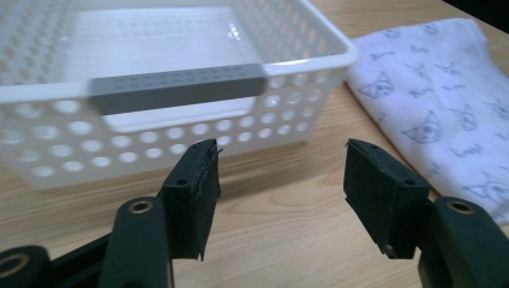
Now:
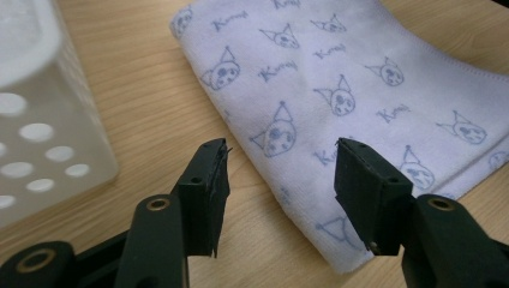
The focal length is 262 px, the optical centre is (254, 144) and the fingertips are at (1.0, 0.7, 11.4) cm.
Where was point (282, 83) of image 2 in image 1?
[429, 100]
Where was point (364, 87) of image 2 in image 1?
[483, 115]
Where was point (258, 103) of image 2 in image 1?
[411, 110]
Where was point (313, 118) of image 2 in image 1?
[450, 126]
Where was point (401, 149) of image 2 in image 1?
out of view
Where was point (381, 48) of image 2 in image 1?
[492, 92]
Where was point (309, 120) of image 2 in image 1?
[448, 127]
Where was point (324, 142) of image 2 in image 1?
[457, 143]
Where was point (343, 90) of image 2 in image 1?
[468, 114]
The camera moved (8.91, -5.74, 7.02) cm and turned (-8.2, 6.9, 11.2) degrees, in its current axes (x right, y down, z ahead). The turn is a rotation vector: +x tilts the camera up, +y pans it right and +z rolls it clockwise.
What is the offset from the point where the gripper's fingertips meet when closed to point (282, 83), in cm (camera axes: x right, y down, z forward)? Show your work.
In image 1: (429, 100)
Lens distortion: small
Without the rotation = (429, 100) rotated by (8.2, -6.9, -11.2) degrees = (378, 35)
Parallax in x = 378 − 282 = 96 px
Pixels from centre = 378 − 254 = 124 px
Depth = (focal length × move right − pixels from centre × move ahead) / parallax = (262 × 8.91 − 124 × 7.02) / 96 = (2334.42 − 870.48) / 96 = 1463.94 / 96 = 15.2 cm
Right of the camera = (x − centre x) × depth / focal length = (282 − 254) × 15.2 / 262 = 1.6 cm
Down from the camera = (y − centre y) × depth / focal length = (83 − 144) × 15.2 / 262 = -3.5 cm
From the fingertips = (right, down, depth) − fingertips = (1.6, -3.5, 15.2) − (1.0, 0.7, 11.4) = (0.6, -4.2, 3.8) cm
Is that point where the fingertips would close? no
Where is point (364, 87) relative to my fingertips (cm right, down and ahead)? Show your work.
In image 1: (483, 115)
Lens distortion: small
Without the rotation = (483, 115) rotated by (8.2, -6.9, -11.2) degrees = (427, 42)
Parallax in x = 427 − 364 = 63 px
Pixels from centre = 427 − 254 = 173 px
Depth = (focal length × move right − pixels from centre × move ahead) / parallax = (262 × 8.91 − 173 × 7.02) / 63 = (2334.42 − 1214.46) / 63 = 1119.96 / 63 = 17.8 cm
Right of the camera = (x − centre x) × depth / focal length = (364 − 254) × 17.8 / 262 = 7.5 cm
Down from the camera = (y − centre y) × depth / focal length = (87 − 144) × 17.8 / 262 = -3.9 cm
From the fingertips = (right, down, depth) − fingertips = (7.5, -3.9, 17.8) − (1.0, 0.7, 11.4) = (6.5, -4.6, 6.4) cm
Is that point where the fingertips would close? no
